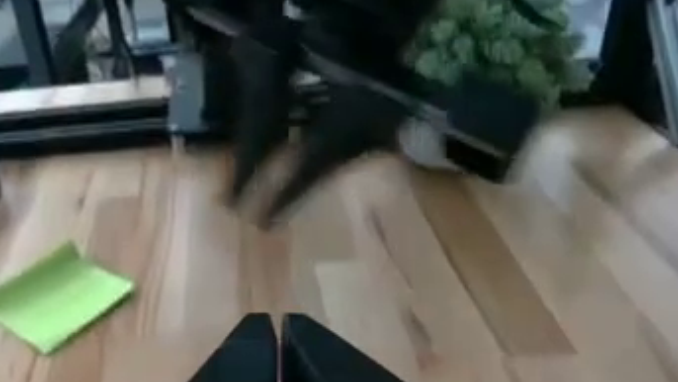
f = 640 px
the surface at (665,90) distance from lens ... 61 centimeters
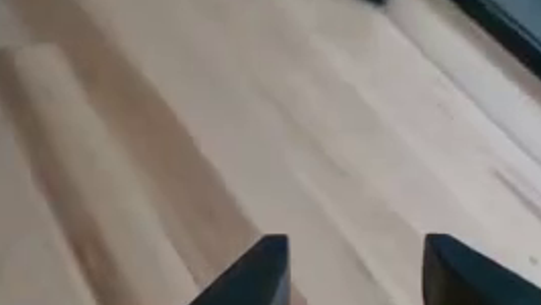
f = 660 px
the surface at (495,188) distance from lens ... 42 centimeters
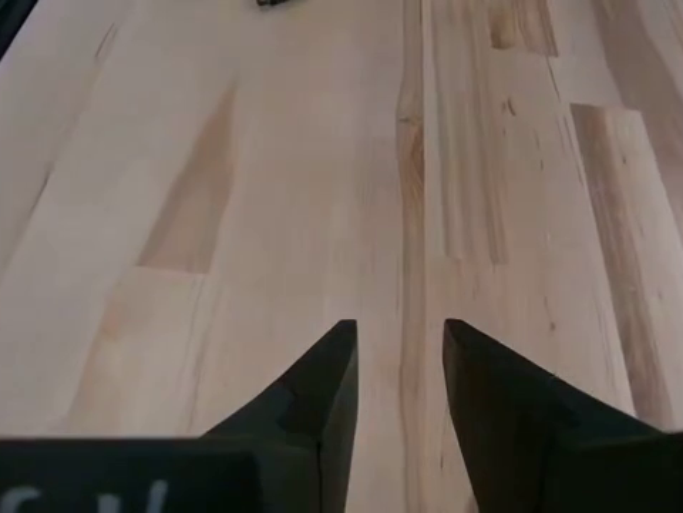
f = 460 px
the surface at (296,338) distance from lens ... 19 centimeters
